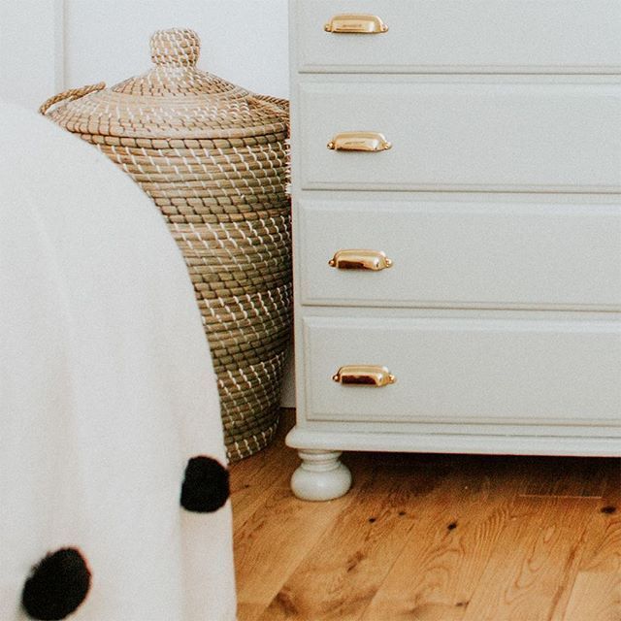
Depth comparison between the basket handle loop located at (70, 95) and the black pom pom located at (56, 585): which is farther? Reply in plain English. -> I think the basket handle loop.
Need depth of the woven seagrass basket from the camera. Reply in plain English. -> The woven seagrass basket sits about 2.45 meters away.
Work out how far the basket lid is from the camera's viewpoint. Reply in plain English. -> Maybe 2.47 meters.
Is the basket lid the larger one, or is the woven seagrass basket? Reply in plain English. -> bigger is the woven seagrass basket
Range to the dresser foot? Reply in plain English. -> I'd say 2.42 meters.
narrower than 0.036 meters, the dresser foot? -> no
